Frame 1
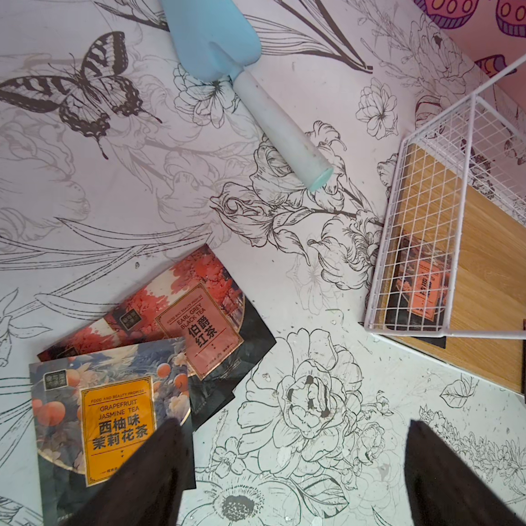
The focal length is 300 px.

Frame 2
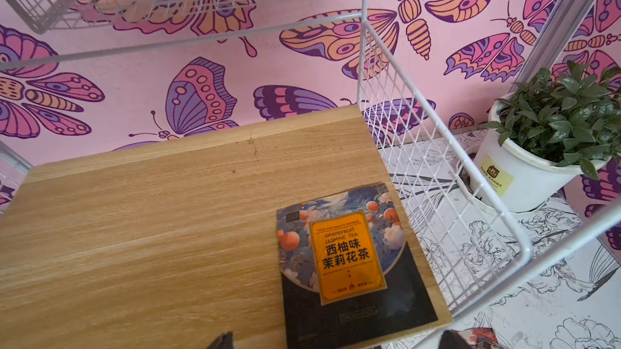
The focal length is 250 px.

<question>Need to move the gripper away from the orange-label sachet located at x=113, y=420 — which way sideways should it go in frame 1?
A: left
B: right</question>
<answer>B</answer>
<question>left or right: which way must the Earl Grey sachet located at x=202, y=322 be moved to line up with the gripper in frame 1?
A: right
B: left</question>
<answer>A</answer>
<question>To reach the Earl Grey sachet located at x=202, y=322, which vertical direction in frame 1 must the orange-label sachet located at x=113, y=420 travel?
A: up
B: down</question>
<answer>A</answer>
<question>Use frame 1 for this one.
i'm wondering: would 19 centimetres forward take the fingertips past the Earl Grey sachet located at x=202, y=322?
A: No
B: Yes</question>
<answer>B</answer>
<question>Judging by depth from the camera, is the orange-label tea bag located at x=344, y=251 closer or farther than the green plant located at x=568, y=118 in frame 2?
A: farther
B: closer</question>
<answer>B</answer>
